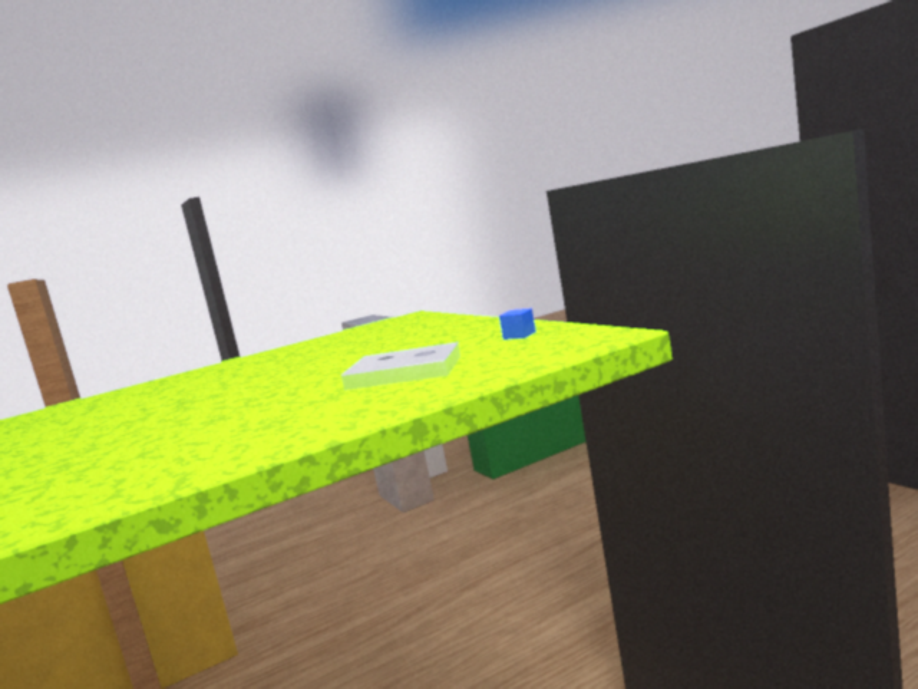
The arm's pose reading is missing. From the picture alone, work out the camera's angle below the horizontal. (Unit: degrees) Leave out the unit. 11
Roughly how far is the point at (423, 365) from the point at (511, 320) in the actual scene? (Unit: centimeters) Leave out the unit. 14.4
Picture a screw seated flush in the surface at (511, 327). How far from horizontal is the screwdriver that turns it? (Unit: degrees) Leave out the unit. 0
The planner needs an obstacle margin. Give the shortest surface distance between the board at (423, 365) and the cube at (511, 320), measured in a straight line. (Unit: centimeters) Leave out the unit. 6.6
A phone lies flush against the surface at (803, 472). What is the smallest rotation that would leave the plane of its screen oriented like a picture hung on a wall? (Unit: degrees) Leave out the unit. 0
